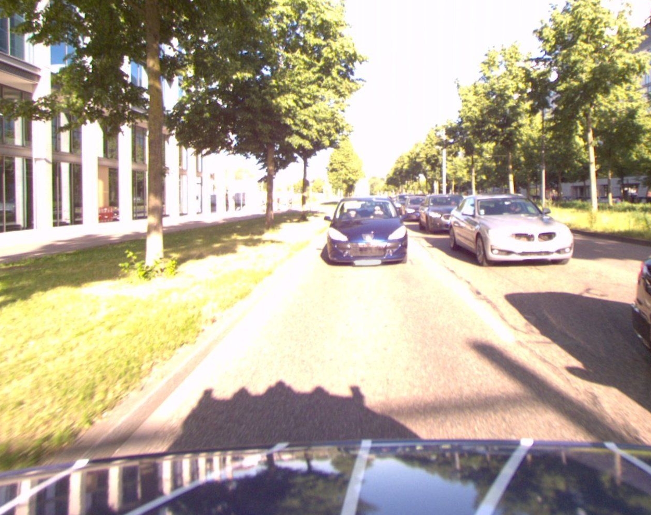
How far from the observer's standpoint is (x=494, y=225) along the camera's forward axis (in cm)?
978

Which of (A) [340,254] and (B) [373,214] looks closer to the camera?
(A) [340,254]

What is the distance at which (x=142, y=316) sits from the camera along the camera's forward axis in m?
6.45

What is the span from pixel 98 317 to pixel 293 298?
274 centimetres

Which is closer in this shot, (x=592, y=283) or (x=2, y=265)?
(x=592, y=283)

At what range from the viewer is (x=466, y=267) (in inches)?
413

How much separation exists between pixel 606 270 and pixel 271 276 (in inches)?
272

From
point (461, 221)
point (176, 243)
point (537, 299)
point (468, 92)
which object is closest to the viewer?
point (537, 299)

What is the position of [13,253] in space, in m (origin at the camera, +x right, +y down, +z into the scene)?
(-8.89, -0.20, 14.64)

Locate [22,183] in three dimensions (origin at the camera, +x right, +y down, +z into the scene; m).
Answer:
(-15.72, -4.01, 26.12)

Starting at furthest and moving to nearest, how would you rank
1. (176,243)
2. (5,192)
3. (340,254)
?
(5,192), (176,243), (340,254)

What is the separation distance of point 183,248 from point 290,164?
1426 centimetres

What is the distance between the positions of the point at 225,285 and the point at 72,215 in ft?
84.8

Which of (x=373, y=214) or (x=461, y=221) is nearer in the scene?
(x=461, y=221)

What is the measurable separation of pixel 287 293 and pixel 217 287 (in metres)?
1.15

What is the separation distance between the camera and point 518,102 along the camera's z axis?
24326mm

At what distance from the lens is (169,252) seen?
13.8 metres

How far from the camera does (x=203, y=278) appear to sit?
9.57 m

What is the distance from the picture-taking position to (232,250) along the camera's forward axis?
1370cm

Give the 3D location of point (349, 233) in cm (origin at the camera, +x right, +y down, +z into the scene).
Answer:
(55, -52, 986)

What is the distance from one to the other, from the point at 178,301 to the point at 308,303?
1912 millimetres

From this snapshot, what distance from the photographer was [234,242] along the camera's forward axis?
52.4 feet

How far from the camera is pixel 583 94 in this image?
17522mm
